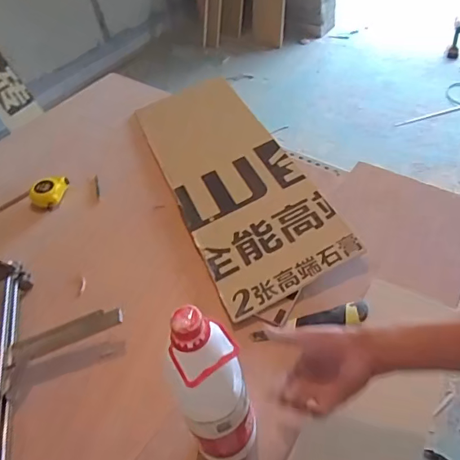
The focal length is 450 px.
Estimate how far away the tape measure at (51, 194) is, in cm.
104.0
